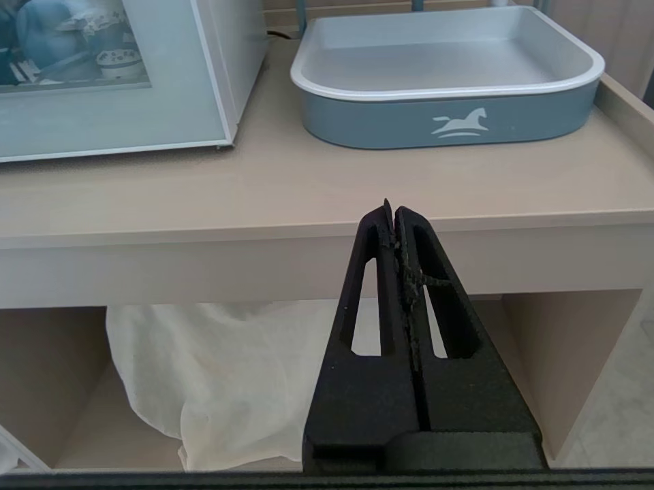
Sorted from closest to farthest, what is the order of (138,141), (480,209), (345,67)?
1. (480,209)
2. (138,141)
3. (345,67)

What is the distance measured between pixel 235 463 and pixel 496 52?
2.437 feet

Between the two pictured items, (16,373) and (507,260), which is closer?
(507,260)

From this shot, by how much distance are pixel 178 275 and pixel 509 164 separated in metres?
0.327

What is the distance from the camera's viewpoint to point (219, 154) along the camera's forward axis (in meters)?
0.476

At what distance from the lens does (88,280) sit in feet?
1.403

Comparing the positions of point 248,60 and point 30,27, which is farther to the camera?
point 248,60

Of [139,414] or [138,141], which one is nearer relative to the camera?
[138,141]

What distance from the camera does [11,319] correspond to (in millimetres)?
672

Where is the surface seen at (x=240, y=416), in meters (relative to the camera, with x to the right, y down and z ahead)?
(-0.135, 0.268, 0.699)

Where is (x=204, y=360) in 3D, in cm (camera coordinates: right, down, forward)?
(-18.0, 17.1, 66.6)

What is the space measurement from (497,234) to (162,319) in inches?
18.52

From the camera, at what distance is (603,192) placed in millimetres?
358

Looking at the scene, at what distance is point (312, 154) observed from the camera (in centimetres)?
46.1

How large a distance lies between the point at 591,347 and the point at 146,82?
0.579 metres

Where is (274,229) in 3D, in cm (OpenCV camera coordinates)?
(-4.3, -1.3, 37.2)

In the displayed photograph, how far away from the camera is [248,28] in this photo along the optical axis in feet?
1.819

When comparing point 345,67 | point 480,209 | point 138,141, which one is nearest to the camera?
point 480,209

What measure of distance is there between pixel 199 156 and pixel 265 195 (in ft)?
0.376

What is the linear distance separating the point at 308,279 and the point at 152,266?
0.463 feet

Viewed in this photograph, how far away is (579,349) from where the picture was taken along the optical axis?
0.558m

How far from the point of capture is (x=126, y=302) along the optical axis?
449 millimetres

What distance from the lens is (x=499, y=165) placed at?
41.0cm
